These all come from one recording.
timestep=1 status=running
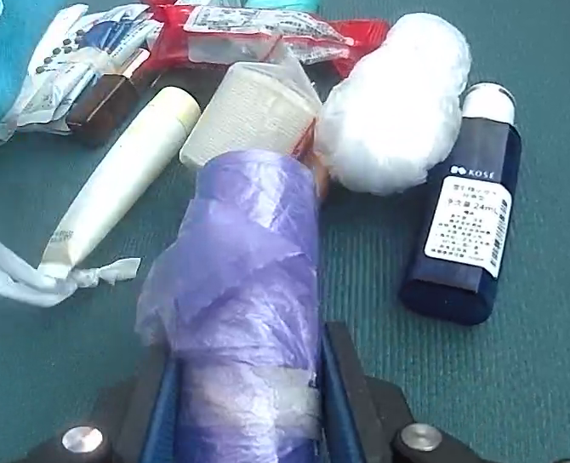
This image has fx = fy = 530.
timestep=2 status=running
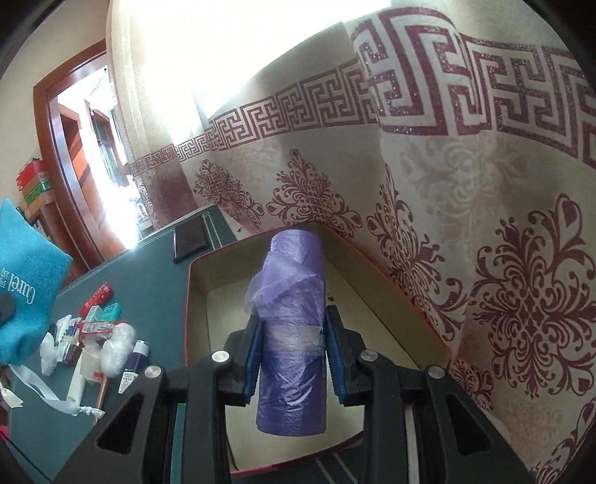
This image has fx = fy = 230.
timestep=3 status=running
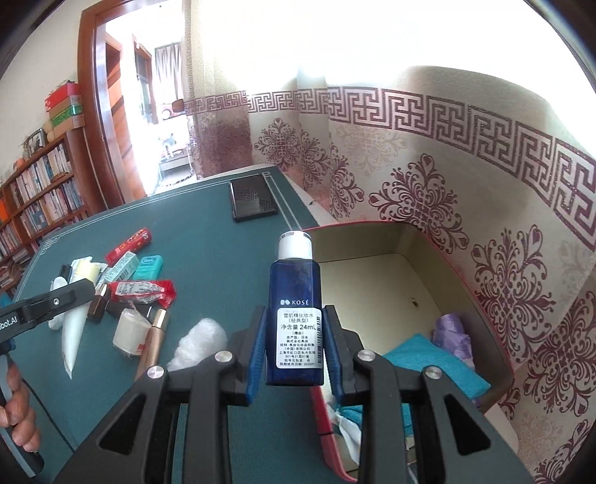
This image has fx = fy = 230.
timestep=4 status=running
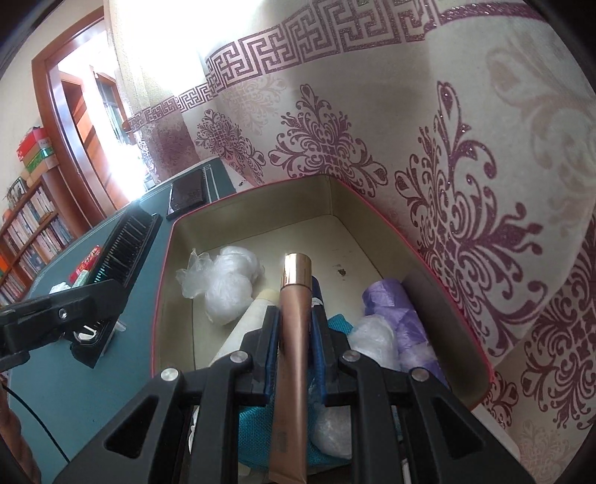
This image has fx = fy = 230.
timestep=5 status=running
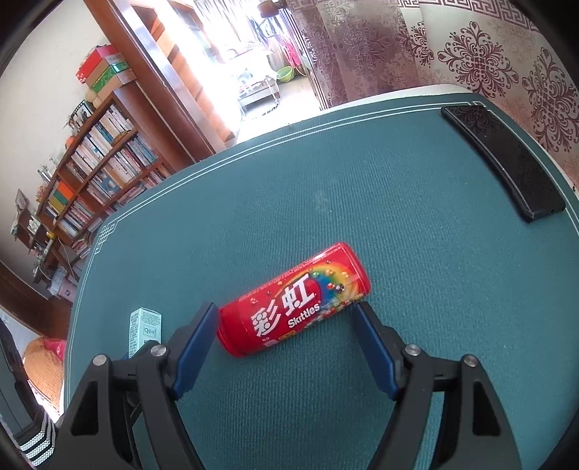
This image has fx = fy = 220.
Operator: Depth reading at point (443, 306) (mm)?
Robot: roughly 103 mm
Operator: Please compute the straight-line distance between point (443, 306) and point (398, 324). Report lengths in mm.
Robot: roughly 30 mm
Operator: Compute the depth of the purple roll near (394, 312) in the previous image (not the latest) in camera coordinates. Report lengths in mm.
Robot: roughly 132 mm
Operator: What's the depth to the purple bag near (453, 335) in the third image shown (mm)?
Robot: roughly 178 mm
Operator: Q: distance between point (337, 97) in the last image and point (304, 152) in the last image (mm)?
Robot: roughly 263 mm
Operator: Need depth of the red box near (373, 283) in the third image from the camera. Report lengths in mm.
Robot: roughly 272 mm
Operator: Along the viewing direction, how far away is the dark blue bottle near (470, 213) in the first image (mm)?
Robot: roughly 149 mm
